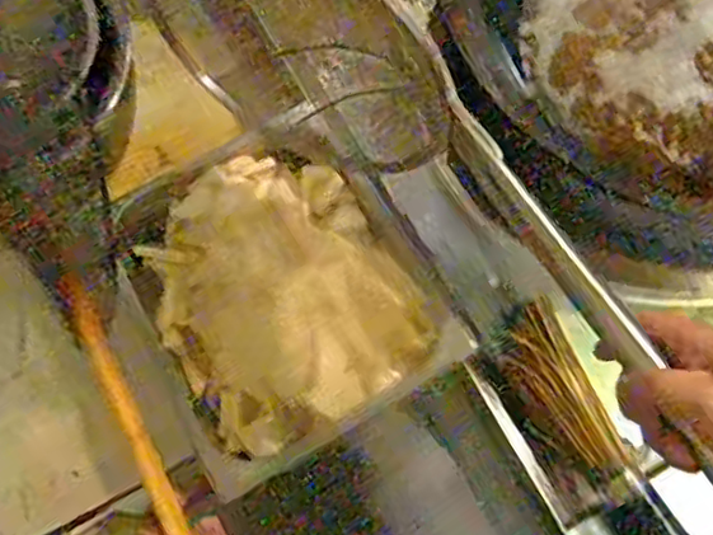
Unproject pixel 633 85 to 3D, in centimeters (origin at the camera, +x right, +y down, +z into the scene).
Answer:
(28.3, -18.5, 76.9)

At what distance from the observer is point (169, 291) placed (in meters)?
0.779

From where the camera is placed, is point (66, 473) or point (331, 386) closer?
point (331, 386)

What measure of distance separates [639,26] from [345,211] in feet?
1.219

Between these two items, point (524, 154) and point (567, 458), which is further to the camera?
point (524, 154)

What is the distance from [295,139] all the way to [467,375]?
1.004 feet

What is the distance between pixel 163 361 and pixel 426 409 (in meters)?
0.258

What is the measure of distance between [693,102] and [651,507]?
398 mm

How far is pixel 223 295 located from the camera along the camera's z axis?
761 millimetres

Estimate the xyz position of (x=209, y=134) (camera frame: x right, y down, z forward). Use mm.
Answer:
(-183, -167, 975)

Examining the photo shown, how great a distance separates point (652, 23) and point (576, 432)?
43.9 centimetres

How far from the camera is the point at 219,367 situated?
2.508 ft

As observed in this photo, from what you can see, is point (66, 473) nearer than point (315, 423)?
No

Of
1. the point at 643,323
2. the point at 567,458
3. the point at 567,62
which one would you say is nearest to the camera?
the point at 643,323

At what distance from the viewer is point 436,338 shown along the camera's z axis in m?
0.763

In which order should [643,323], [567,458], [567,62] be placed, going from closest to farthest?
[643,323] → [567,458] → [567,62]

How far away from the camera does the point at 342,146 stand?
2.664 ft

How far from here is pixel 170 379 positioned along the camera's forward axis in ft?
2.481

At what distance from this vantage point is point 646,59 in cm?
78.2

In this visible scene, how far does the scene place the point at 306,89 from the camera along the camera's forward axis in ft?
2.775

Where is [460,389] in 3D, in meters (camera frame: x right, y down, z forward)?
(0.102, 0.119, 0.752)

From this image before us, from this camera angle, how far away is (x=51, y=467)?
837 mm

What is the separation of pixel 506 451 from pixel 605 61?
40.8 cm
